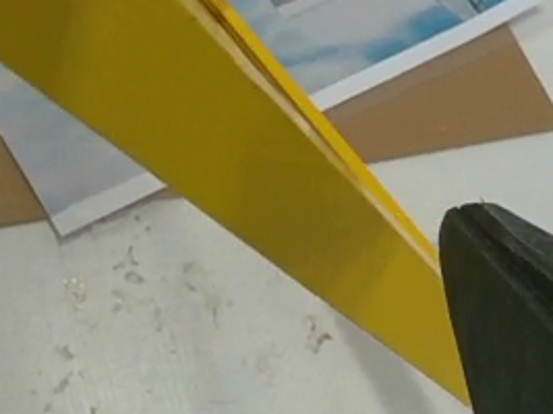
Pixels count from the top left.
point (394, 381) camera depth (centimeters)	50
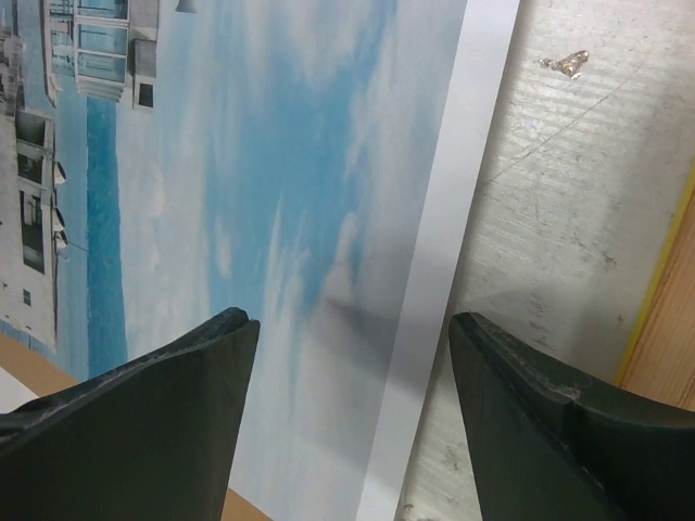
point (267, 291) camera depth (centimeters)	19
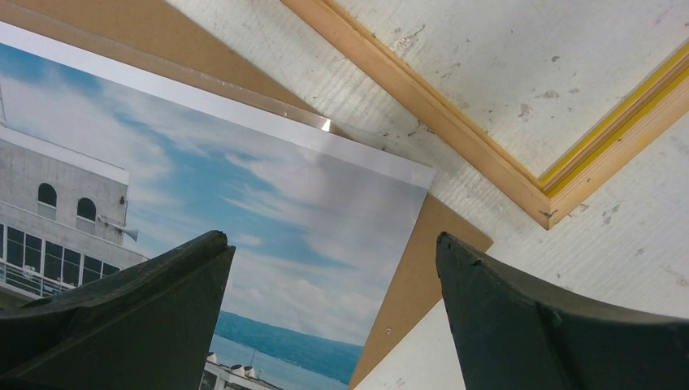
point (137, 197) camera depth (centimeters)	27
